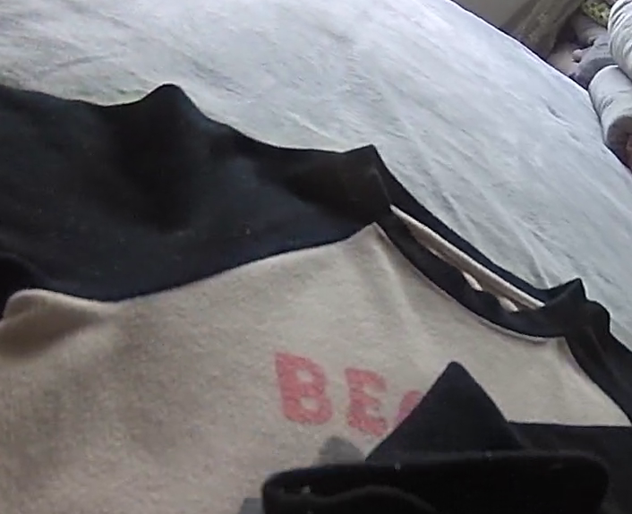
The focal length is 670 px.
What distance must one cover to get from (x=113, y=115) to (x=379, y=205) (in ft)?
0.418

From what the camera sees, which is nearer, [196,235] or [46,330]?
[46,330]

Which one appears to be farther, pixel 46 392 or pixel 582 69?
pixel 582 69

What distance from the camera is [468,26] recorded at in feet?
3.725

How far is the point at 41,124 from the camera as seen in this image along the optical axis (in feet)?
0.815

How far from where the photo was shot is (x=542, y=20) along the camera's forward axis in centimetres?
209.1

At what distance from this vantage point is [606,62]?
154.9cm

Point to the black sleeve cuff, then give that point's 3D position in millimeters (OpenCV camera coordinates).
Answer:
[434,495], at (26, 51, 137)

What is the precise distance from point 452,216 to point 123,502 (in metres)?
0.288

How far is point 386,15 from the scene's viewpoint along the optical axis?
0.782 m

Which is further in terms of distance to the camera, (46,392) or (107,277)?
(107,277)

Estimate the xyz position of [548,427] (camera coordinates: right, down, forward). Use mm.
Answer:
(98, 69, 261)

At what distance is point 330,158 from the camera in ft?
1.067

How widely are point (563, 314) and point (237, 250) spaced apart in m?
0.196

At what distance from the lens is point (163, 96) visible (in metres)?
0.273

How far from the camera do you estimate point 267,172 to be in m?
0.308

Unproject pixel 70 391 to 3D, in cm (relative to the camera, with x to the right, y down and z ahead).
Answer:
(-6.1, 3.2, 15.5)

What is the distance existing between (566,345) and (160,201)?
0.221m
